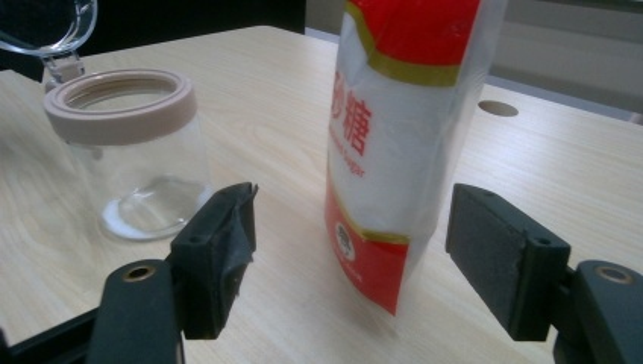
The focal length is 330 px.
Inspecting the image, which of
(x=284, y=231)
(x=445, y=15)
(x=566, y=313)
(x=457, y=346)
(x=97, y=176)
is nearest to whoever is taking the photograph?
(x=566, y=313)

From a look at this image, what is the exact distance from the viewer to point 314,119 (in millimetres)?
382

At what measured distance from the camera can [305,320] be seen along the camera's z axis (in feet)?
0.594

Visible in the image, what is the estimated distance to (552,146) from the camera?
1.132 ft

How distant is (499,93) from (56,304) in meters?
0.524

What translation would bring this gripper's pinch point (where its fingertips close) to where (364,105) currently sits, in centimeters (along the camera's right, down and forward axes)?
(0.8, -3.6, 1.6)

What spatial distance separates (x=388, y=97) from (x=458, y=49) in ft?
0.089

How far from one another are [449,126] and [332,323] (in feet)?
0.403

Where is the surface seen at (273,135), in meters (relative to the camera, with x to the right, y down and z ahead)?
(-0.050, -0.049, 0.349)

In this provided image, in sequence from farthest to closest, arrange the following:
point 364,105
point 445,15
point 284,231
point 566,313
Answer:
point 284,231, point 364,105, point 445,15, point 566,313

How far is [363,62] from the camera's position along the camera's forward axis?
0.122 meters

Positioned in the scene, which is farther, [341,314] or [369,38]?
[341,314]

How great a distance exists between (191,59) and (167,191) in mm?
403

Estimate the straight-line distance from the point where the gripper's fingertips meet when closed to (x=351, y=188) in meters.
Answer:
0.042

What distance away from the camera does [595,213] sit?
0.260 meters

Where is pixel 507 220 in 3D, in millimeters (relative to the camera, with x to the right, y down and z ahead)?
(44, 9, 78)

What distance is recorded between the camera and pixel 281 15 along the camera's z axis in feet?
4.335

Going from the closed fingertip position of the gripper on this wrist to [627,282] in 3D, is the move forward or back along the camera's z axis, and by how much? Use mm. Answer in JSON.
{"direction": "back", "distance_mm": 52}

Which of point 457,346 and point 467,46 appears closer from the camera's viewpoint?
point 467,46

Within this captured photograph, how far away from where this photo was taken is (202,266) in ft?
0.226

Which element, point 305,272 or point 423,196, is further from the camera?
point 305,272

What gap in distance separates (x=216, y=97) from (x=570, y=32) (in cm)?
99.4

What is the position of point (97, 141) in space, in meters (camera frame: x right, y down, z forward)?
(-0.119, -0.022, 0.175)

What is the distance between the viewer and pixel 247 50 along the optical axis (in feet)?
1.936

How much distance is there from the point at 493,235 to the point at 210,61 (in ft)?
1.792

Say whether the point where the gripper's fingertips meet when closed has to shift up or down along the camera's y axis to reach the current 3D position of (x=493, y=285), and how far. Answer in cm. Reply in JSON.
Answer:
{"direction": "down", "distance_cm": 1.9}

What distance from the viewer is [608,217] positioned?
25.6 centimetres
